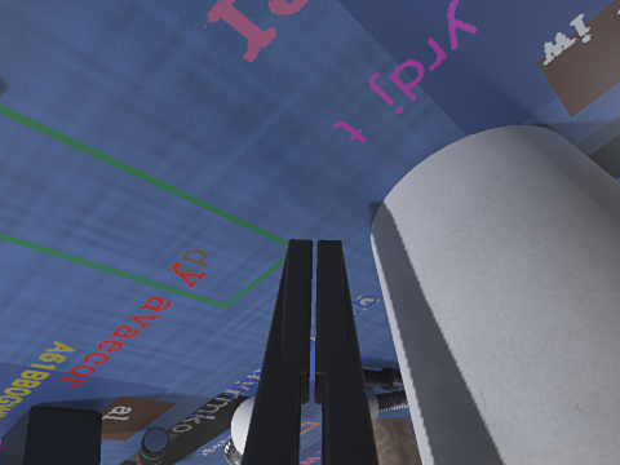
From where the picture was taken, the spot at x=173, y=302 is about 14.2cm away.
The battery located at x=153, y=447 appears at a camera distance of 19.8cm.
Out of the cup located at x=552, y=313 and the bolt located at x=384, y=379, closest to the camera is the cup.
